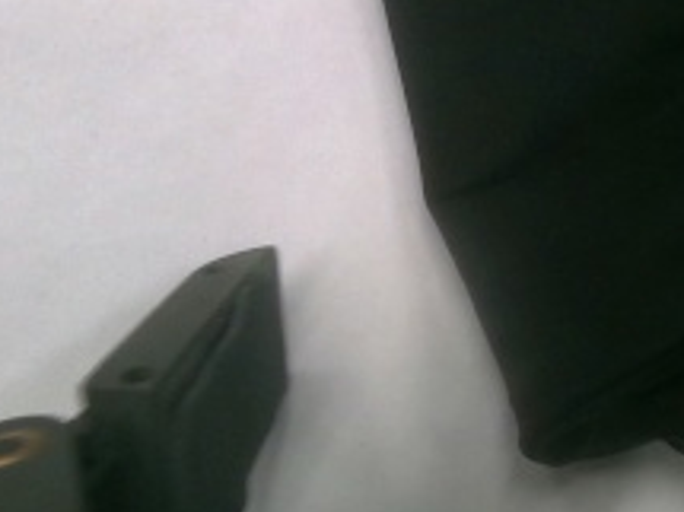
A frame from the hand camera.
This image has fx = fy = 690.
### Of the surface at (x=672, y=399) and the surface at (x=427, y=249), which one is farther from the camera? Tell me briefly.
The farther one is the surface at (x=427, y=249).

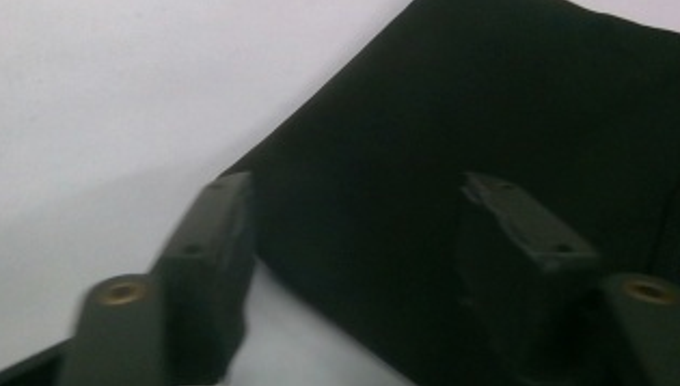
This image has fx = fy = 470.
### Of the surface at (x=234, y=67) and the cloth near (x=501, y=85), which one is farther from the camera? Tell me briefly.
The farther one is the cloth near (x=501, y=85).

